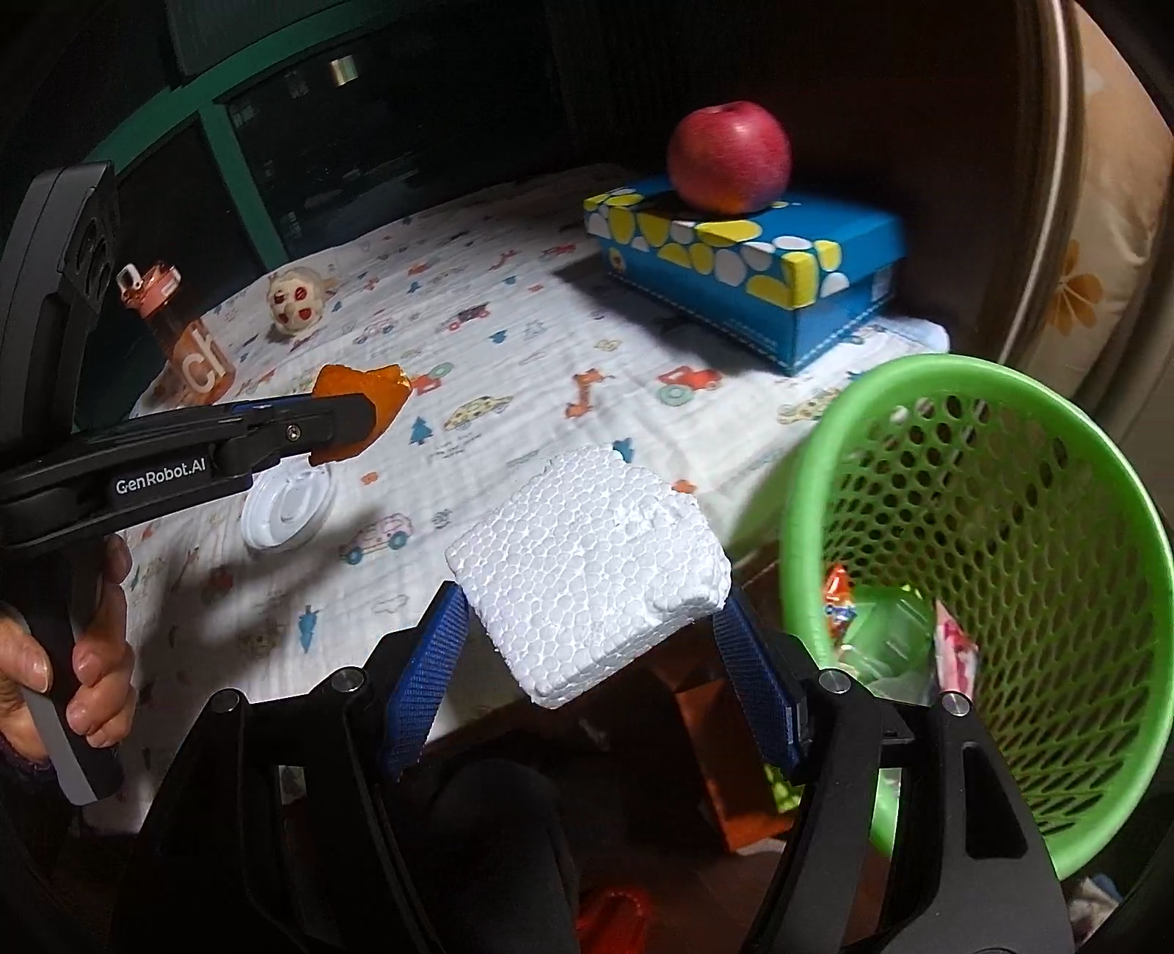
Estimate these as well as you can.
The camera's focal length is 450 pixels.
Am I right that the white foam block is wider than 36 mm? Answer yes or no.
Yes.

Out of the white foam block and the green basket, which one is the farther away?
The green basket is further.

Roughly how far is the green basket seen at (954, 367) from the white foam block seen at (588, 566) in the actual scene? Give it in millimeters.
approx 231 mm

